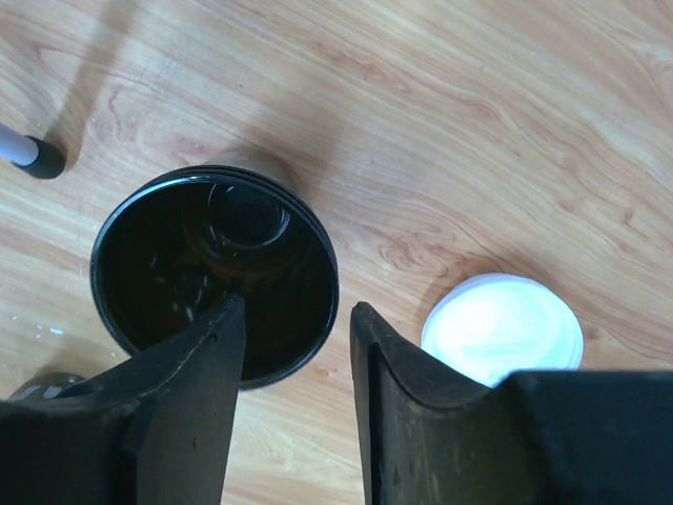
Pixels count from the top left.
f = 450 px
- Is the separation between the glossy black cup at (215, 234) and the tool tip below 5 in? Write 1 for yes and 0 for no.
- 1
- Relative to where the hand is now, is the white lid left or right? Answer in a sentence.
- I'm going with right.
- Approach-axis distance from fingertips to the white lid, please. [inches] Tell me briefly.
- Estimated 2.4 in.
